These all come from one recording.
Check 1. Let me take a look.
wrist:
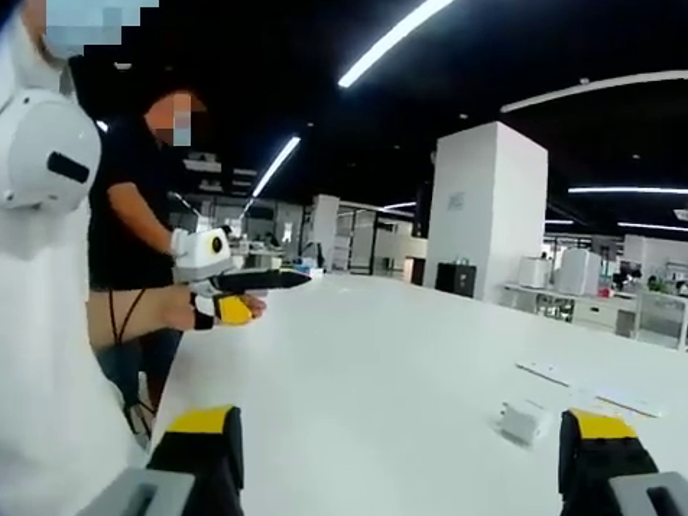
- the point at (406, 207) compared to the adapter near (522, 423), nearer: adapter near (522, 423)
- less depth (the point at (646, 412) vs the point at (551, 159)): point at (646, 412)
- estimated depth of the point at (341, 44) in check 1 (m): 2.34
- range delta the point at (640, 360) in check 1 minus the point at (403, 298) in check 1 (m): -0.82
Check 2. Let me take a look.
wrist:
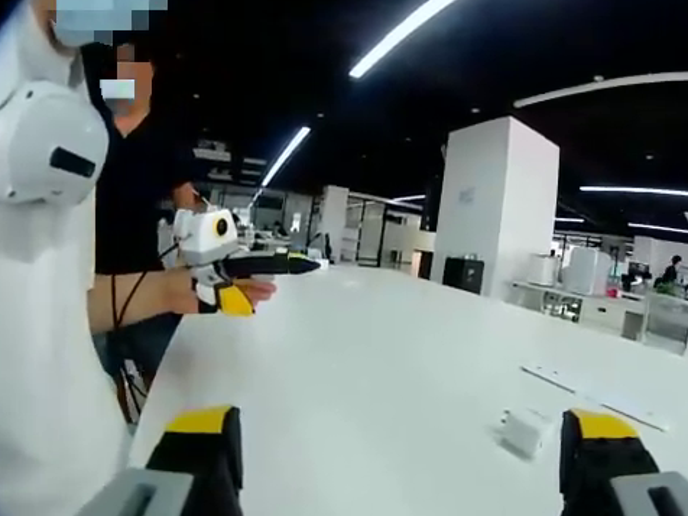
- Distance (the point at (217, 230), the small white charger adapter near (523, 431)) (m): 0.41
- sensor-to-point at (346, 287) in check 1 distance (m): 1.49
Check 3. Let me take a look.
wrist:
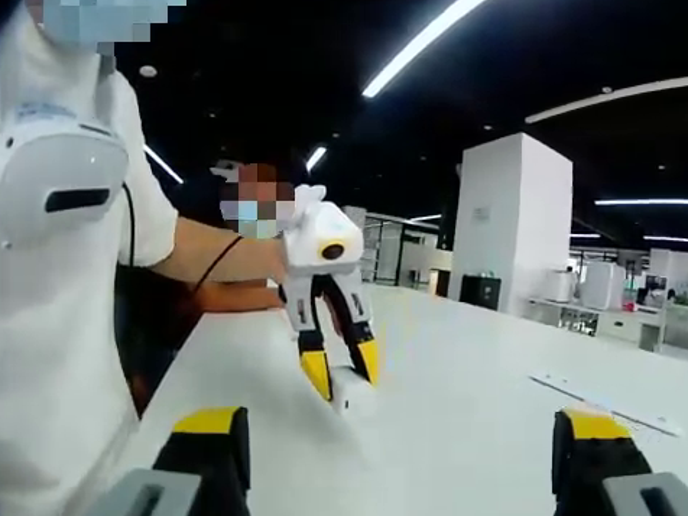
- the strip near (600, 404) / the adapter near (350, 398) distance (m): 0.39
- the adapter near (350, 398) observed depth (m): 0.25
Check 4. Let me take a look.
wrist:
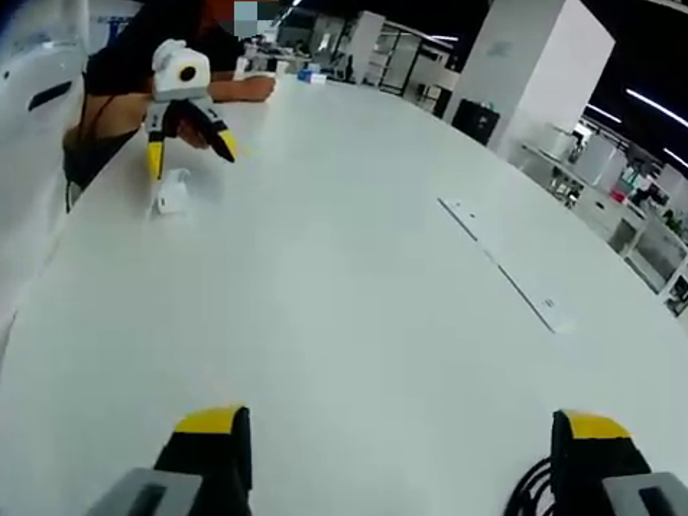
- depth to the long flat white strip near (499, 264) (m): 0.37
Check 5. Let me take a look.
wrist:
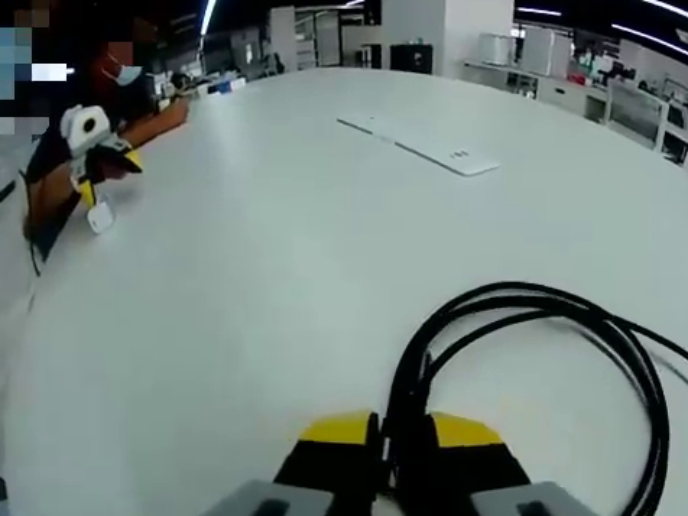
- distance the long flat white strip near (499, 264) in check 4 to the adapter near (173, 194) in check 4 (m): 0.42
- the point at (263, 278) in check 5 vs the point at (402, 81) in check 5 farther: point at (402, 81) in check 5
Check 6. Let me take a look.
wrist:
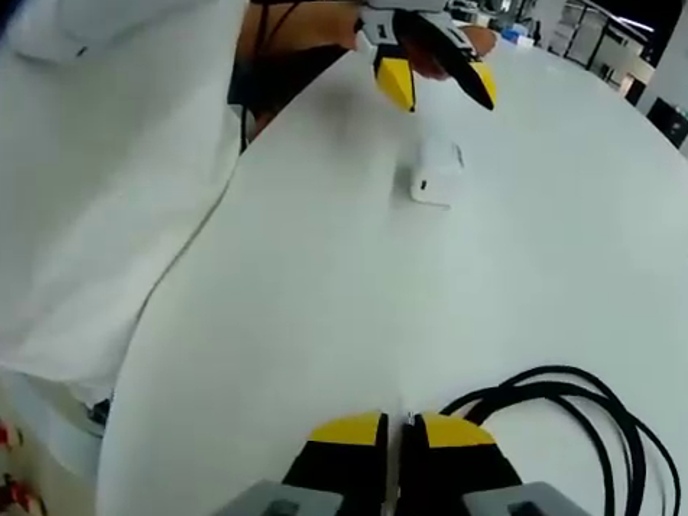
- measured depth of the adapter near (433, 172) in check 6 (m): 0.20
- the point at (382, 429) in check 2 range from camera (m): 0.28
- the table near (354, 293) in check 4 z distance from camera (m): 0.27
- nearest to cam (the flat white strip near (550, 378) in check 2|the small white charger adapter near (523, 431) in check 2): small white charger adapter
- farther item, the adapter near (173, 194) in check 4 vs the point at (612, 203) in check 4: point at (612, 203) in check 4
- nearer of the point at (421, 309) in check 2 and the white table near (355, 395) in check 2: white table near (355, 395) in check 2
